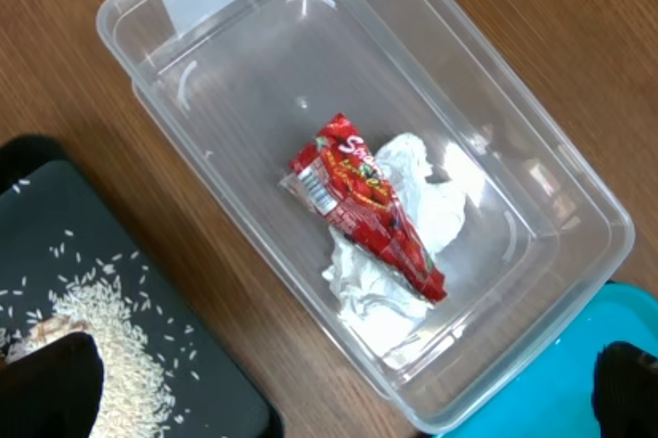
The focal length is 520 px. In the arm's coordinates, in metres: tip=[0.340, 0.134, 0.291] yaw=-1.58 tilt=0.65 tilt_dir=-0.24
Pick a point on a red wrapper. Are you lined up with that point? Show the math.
Red wrapper: at (340, 183)
Where the gripper would land, going straight down: (280, 294)
Offset right in the image: about 0.033 m
Offset up in the image: about 0.073 m
Image right, in the arm's axes = (cos(yaw), sin(yaw)) = (cos(-1.58), sin(-1.58)) = (-0.009, -1.000)
Image up, in the arm's axes = (-sin(yaw), cos(yaw)) = (1.000, -0.009)
Move = offset right * image right + offset up * image up = 0.033 * (-0.009, -1.000) + 0.073 * (1.000, -0.009) = (0.073, -0.034) m
Goal = tip + move = (0.340, 0.134) + (0.073, -0.034) = (0.413, 0.100) m
Distance to move = sqrt(0.073^2 + (-0.034)^2) = 0.081 m
Lined up (within 0.02 m)? 0.081 >= 0.02, so no
